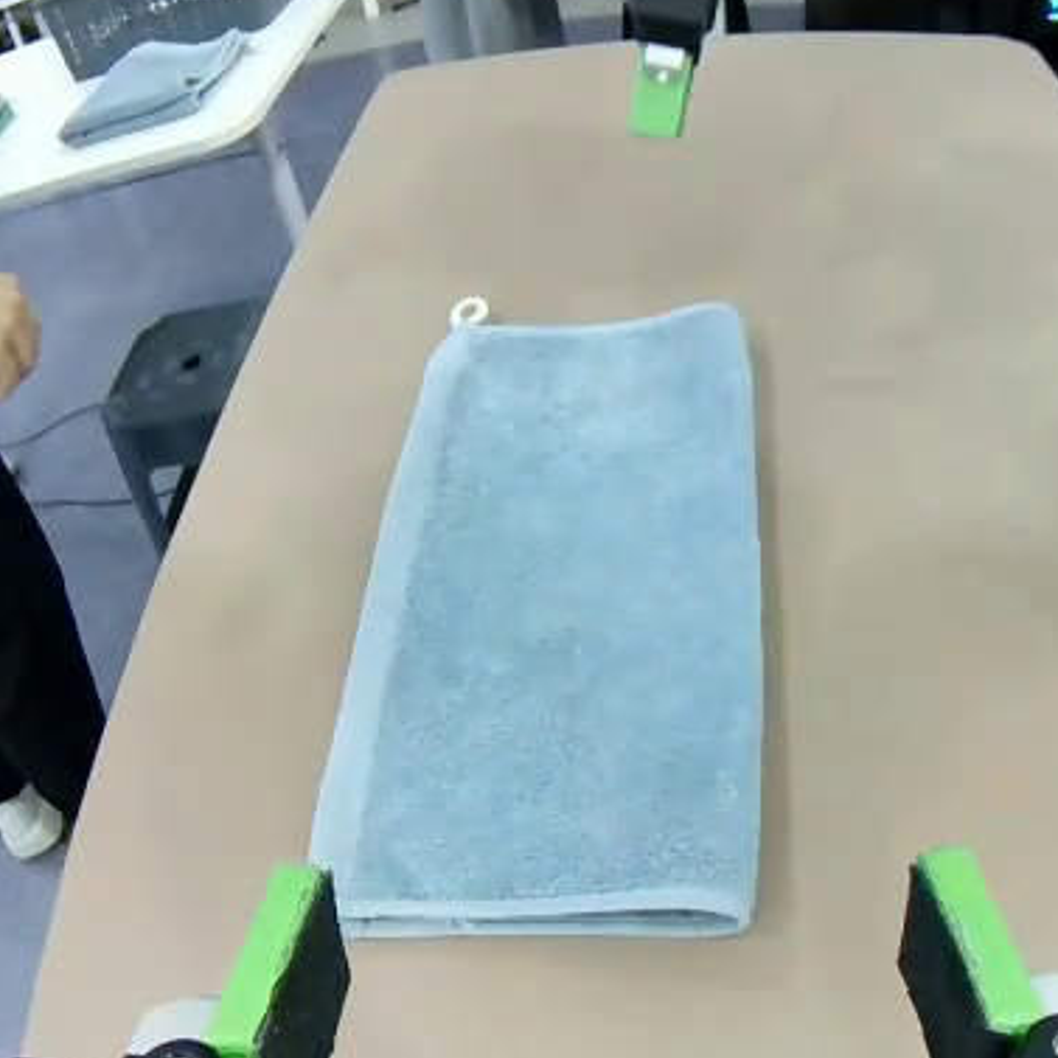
The blue towel at column 548, row 739 is how far from the camera?
a: 10.0cm
b: 20.2cm
c: 40.9cm
-> c
Checking: how far is the stool at column 166, row 397 from my camera right now?
a: 134.2cm
b: 284.1cm
-> a
Tell me the width of the blue towel at column 548, row 739 in the real world.
a: 18.0cm
b: 26.8cm
-> a
How far do you reckon the stool at column 166, row 397 is from the blue towel at column 548, row 739?
a: 117.7cm
b: 319.6cm
c: 193.9cm
-> a
